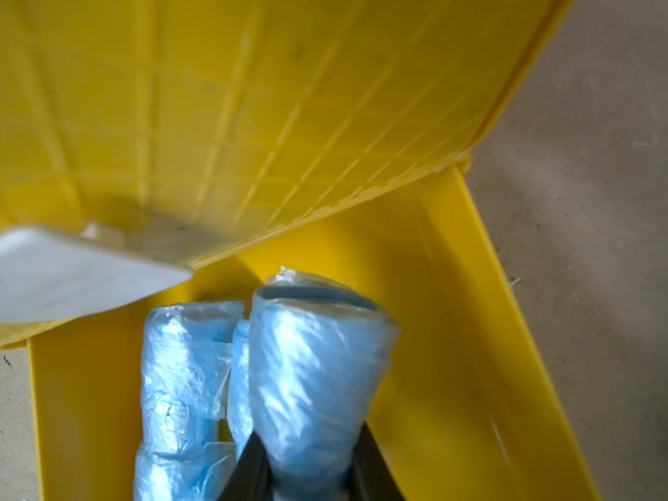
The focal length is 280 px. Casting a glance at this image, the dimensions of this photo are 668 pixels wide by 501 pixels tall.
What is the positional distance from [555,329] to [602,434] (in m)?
0.042

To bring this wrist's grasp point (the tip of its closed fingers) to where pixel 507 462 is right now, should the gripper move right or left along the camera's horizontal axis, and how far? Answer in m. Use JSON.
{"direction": "right", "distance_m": 0.085}

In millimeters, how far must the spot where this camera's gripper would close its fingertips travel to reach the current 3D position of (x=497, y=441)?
96

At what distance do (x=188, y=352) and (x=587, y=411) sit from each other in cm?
17.7

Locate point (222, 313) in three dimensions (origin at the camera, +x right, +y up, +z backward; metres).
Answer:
(-0.054, -0.029, -0.132)

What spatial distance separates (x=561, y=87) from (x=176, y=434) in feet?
0.811

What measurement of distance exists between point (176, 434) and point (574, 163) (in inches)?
8.83

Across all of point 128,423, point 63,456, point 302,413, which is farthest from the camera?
point 128,423

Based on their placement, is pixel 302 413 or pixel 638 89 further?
pixel 638 89

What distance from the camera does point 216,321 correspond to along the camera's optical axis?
12.9 cm

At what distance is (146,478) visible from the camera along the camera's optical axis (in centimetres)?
11.7

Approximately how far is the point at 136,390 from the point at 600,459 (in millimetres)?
222

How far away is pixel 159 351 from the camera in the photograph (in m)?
0.122

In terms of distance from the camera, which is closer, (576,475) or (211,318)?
(576,475)

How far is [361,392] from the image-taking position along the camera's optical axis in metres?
0.074

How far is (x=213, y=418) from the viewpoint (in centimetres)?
12.8

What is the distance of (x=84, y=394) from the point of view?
12.2 centimetres

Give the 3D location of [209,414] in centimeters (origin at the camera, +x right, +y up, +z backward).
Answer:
(-5.9, -7.2, -12.6)

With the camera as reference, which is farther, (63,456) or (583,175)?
(583,175)

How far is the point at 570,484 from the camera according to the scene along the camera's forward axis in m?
0.088

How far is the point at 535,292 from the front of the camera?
14.3 cm

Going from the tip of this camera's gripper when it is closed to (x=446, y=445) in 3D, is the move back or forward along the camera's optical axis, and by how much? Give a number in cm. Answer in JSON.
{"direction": "forward", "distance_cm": 4.3}

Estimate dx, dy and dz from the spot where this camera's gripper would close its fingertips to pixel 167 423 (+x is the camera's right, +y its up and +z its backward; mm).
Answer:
(-67, -23, -27)

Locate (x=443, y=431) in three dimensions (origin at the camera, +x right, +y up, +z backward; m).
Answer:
(0.051, -0.080, -0.139)

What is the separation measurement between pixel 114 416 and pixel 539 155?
9.72 inches

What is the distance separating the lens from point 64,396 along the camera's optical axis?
0.374 feet

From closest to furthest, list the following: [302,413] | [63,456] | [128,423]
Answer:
[302,413] → [63,456] → [128,423]
